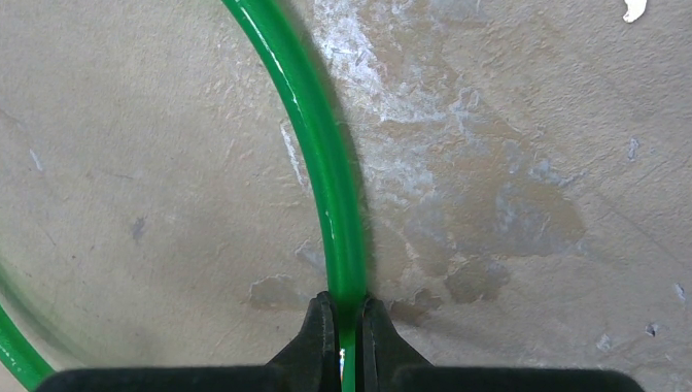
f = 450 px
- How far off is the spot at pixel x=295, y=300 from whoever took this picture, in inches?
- around 6.4 inches
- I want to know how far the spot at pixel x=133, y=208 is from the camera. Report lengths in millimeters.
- around 176 millimeters
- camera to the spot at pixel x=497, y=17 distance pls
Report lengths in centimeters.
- around 12.4 centimeters
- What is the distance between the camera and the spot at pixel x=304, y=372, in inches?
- around 3.2 inches
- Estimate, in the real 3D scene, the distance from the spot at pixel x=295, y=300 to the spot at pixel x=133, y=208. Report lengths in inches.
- around 2.9 inches
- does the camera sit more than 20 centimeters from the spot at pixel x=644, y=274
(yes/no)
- no
